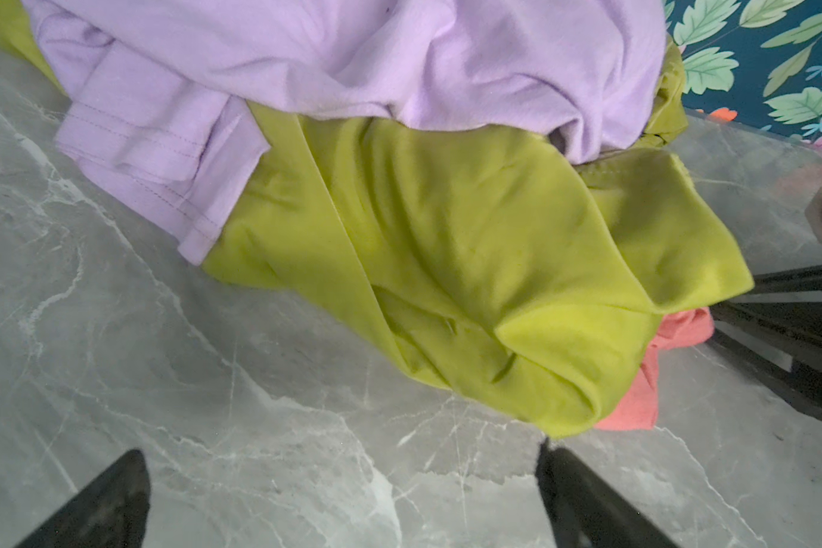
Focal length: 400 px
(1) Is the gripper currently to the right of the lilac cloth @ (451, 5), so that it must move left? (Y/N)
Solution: N
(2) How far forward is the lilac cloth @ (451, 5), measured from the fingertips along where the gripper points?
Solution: In the gripper's forward direction, the gap from the tips to the lilac cloth @ (451, 5) measures 16.2 centimetres.
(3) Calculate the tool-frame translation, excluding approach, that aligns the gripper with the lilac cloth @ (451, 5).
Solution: In gripper coordinates, pointing the fingers straight at the lilac cloth @ (451, 5) calls for a shift of 5.1 centimetres to the right and 9.8 centimetres up.
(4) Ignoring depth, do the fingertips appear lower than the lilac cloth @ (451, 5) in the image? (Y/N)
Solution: Y.
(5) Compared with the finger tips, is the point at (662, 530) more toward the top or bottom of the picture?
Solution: The point at (662, 530) is closer to the bottom edge than the finger tips.
